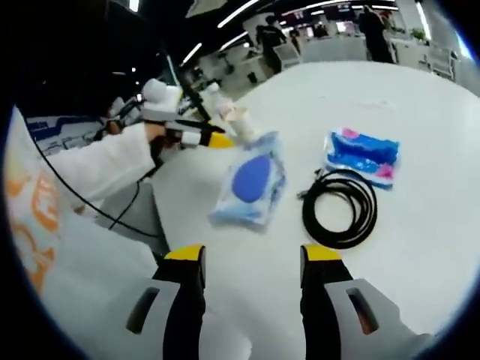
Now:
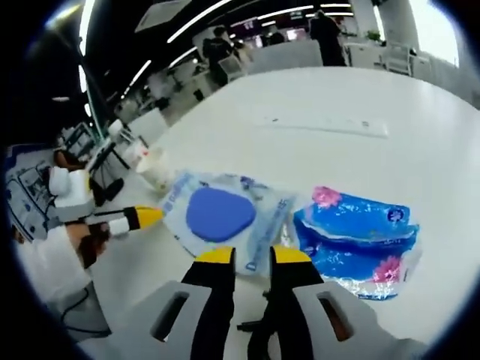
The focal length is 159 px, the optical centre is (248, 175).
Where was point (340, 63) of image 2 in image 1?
[387, 59]
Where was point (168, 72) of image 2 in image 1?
[219, 55]
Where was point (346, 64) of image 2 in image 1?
[393, 60]
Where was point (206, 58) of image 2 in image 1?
[259, 43]
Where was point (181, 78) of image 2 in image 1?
[233, 61]
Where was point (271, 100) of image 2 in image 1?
[322, 85]
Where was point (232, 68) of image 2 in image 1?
[287, 55]
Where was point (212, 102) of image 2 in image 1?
[274, 83]
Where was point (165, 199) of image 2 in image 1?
[248, 136]
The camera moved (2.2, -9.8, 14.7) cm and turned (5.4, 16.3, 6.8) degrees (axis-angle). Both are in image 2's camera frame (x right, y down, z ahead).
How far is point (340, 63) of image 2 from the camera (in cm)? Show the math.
Match in image 1: (387, 59)
Lens distortion: too large to triangulate
Depth ≈ 171.9 cm
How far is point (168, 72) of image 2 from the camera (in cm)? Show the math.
Match in image 1: (219, 55)
Lens distortion: too large to triangulate
Depth ≈ 328.8 cm
